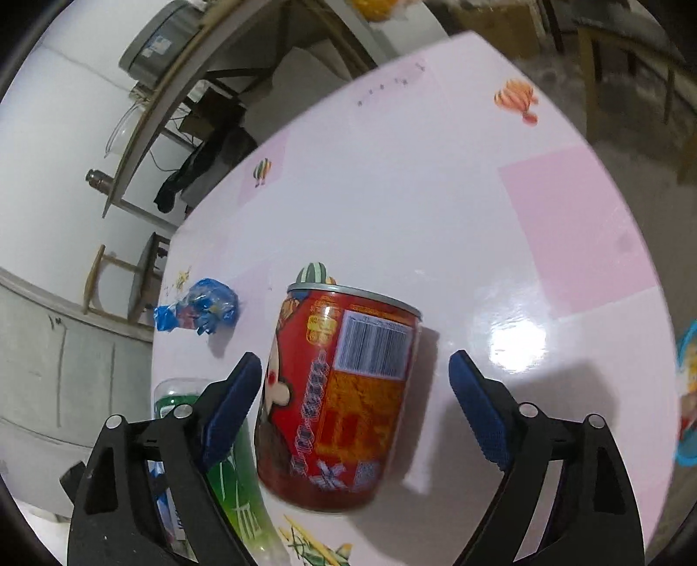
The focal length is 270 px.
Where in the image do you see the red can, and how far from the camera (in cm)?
(340, 401), 7.5 cm

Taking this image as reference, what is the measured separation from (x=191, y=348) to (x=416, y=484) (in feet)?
0.767

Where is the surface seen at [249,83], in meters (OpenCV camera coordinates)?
(-0.627, -1.219, 1.175)

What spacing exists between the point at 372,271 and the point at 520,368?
0.273ft

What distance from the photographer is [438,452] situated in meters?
0.087

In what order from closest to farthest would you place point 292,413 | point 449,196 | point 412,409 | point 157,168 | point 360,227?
point 292,413 → point 412,409 → point 449,196 → point 360,227 → point 157,168

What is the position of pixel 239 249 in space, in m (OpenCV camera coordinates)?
(-0.104, -0.033, 0.226)

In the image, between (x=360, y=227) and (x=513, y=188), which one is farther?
(x=360, y=227)

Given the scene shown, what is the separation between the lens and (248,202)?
9.86 inches

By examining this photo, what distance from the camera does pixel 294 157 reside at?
0.743 feet

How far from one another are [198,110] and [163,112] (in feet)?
2.650

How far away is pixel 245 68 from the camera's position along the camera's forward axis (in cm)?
103.6

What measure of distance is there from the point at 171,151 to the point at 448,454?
166.3 centimetres

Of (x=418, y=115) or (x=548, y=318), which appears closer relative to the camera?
(x=548, y=318)

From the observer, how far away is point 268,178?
243mm

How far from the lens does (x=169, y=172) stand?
3.662 ft

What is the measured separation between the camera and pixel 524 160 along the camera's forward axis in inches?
4.11

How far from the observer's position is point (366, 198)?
0.154m
